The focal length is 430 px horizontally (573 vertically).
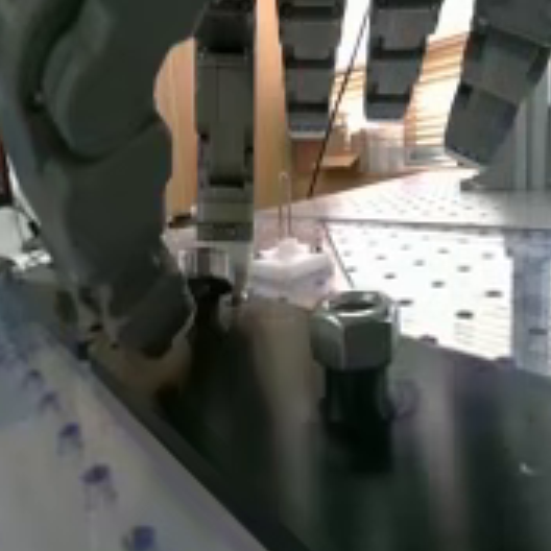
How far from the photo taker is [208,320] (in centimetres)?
15.8

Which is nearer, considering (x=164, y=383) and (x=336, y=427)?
(x=336, y=427)

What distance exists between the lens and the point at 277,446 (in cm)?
8.9

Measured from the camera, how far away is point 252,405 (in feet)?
0.343

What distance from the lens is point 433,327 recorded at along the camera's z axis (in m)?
0.148

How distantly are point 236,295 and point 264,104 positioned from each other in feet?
10.847

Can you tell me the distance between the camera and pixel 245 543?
7.8 centimetres

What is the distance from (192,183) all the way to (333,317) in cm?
288.3

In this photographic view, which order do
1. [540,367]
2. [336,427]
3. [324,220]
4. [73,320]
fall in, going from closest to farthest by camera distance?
1. [336,427]
2. [540,367]
3. [73,320]
4. [324,220]

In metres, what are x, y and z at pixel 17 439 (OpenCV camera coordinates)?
(-0.072, 0.035, 0.121)

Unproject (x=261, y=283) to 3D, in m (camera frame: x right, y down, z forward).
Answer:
(-0.007, 0.003, 0.227)

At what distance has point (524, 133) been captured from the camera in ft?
1.327

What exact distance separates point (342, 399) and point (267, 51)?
349.1 centimetres

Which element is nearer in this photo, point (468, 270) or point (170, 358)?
point (170, 358)

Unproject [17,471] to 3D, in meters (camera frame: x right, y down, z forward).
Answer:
(-0.064, 0.037, 0.107)

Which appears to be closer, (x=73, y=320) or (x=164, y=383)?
(x=164, y=383)

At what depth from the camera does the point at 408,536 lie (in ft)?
0.212

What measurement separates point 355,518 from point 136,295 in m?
0.074

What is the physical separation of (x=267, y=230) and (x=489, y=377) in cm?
30.0

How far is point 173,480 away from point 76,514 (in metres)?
0.020

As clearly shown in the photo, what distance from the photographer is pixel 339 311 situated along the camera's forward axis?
9.4 centimetres

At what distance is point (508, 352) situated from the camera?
125 millimetres

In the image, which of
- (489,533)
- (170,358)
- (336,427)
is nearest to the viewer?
(489,533)
